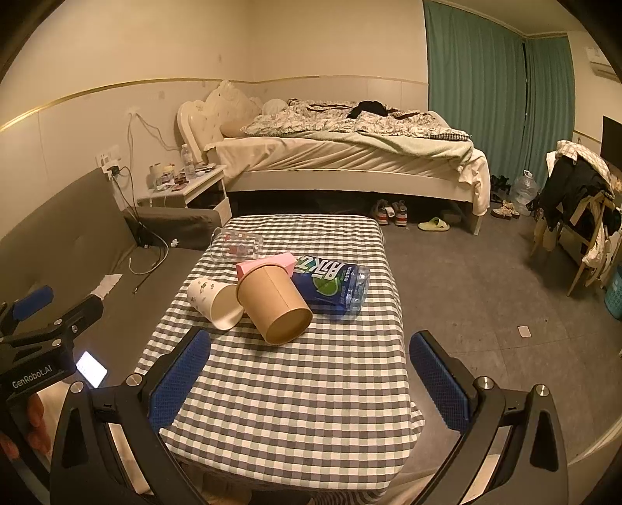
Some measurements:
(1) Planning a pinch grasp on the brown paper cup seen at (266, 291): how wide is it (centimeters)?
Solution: approx. 7.5 centimeters
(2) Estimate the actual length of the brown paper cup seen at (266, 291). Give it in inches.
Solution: approx. 4.5 inches
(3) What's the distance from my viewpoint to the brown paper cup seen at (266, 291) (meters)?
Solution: approx. 0.308 meters
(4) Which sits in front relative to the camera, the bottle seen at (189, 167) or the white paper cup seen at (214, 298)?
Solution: the white paper cup
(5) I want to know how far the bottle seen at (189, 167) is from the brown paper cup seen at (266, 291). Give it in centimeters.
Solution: approx. 119.2 centimeters
